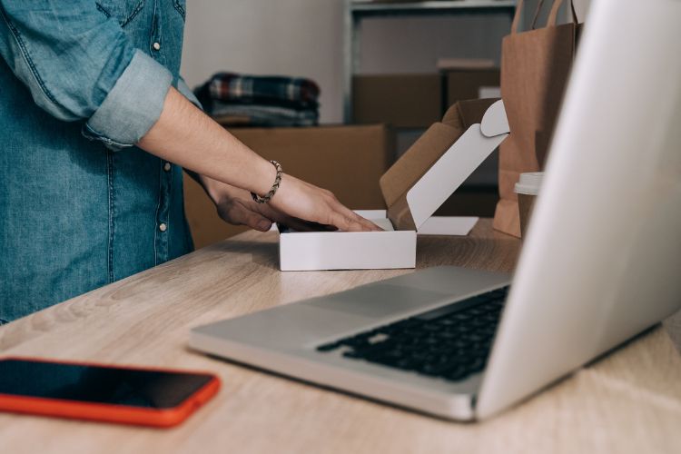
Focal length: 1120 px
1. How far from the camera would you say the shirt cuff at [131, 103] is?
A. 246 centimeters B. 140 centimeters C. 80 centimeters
B.
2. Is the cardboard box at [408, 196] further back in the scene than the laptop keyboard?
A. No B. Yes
B.
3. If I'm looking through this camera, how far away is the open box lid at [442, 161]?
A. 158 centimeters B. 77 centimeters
A.
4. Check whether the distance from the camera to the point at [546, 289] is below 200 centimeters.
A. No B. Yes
B.
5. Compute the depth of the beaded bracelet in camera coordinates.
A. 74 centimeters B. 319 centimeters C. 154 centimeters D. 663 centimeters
C.
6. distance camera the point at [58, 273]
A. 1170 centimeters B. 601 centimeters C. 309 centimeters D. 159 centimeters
D.
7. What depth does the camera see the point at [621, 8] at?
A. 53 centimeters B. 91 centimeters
B.
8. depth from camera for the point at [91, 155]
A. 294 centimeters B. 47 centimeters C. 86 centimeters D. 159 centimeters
D.
